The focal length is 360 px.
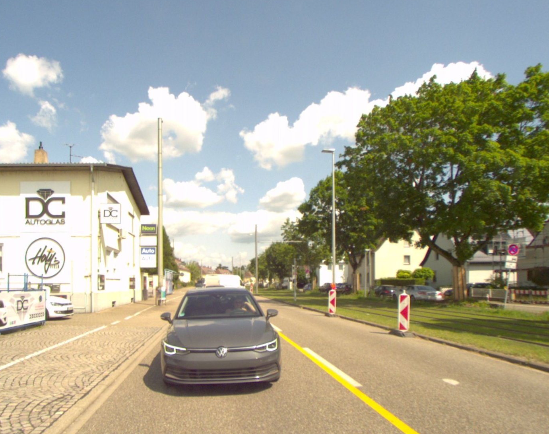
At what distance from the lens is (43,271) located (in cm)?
1599

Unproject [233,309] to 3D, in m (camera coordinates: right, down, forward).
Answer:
(-0.79, 1.75, 6.67)

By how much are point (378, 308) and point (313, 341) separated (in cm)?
1517

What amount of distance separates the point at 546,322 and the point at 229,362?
53.1 feet

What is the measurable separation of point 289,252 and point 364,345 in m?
62.6

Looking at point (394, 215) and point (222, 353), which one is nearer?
point (222, 353)

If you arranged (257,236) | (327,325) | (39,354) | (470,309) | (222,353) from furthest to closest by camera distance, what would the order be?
(257,236)
(470,309)
(327,325)
(39,354)
(222,353)

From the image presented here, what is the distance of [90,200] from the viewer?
1702 centimetres

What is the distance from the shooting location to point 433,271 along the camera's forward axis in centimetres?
5203

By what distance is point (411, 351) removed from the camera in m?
8.68

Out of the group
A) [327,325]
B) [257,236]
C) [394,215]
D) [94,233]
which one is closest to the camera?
[327,325]

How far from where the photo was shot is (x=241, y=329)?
543 centimetres

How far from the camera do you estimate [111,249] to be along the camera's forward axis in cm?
1918

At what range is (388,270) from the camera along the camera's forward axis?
63.1m

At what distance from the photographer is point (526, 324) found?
50.6 ft

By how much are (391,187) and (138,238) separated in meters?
17.7

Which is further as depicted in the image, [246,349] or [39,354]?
[39,354]

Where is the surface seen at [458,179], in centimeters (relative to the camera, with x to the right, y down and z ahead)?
(1086, -201, 2519)

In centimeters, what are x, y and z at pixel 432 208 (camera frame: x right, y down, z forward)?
(1067, -33, 2812)

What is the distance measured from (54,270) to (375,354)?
50.0ft

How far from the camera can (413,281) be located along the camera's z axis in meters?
45.2

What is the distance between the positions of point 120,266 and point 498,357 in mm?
19081

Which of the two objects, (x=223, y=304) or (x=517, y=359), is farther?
(x=517, y=359)
